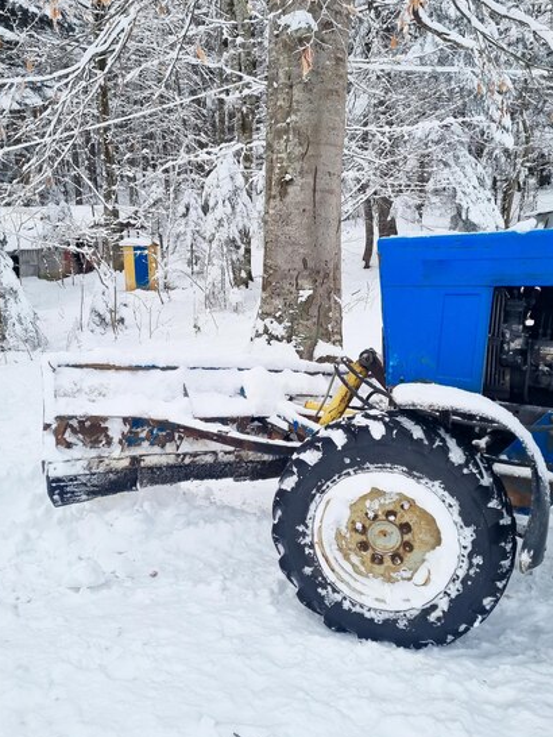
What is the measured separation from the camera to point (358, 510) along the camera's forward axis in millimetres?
2432

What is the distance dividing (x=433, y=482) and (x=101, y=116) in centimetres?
1185

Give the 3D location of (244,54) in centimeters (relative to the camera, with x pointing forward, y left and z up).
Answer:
(1273, 65, 643)

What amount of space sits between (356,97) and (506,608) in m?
8.95

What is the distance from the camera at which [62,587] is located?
2649mm

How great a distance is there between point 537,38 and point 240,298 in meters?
8.63

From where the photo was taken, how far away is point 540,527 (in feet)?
7.47

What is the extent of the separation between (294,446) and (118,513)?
1.03 metres

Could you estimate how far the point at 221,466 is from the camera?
3.12 meters

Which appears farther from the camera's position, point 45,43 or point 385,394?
point 45,43

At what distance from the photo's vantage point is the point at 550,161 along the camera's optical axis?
28.2 m

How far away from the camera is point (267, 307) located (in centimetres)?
447

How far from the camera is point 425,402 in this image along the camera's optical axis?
2.34m

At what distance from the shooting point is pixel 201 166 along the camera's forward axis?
18455mm

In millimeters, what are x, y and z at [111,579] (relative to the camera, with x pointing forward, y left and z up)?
(2739, 741, -948)

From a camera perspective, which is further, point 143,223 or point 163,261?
point 163,261

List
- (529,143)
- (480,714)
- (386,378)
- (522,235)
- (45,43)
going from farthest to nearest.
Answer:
(529,143) → (45,43) → (386,378) → (522,235) → (480,714)

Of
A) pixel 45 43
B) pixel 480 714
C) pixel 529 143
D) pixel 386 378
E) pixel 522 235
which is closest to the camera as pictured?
pixel 480 714

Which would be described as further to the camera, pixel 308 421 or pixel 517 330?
pixel 308 421

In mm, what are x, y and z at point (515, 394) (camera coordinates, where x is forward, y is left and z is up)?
(2709, -1056, -117)

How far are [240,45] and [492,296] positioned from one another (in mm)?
11496

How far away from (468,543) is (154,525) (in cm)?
162

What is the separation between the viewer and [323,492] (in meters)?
2.41
